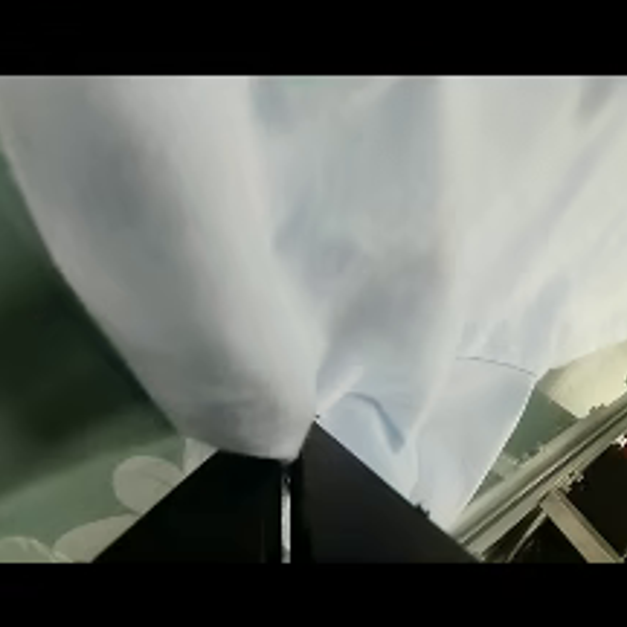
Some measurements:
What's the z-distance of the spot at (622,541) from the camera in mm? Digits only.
594
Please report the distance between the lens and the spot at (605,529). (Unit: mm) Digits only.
603
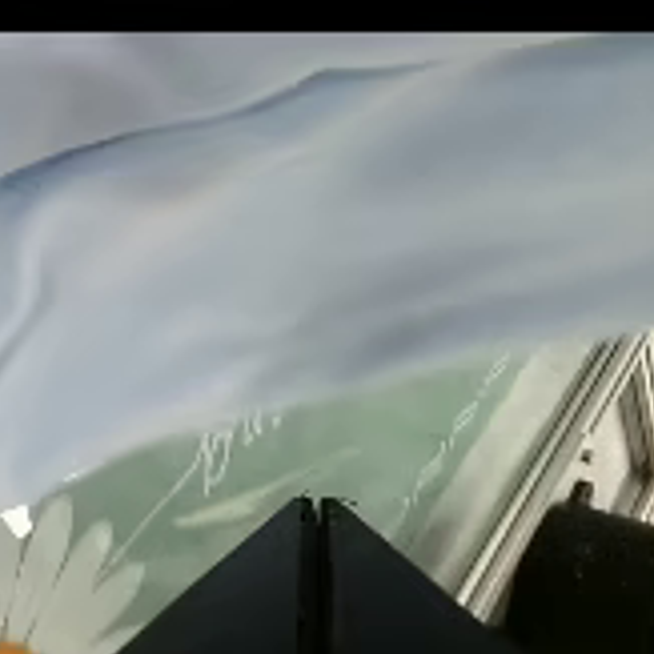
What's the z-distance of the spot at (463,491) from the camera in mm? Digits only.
456
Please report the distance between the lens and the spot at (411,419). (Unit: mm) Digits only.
414
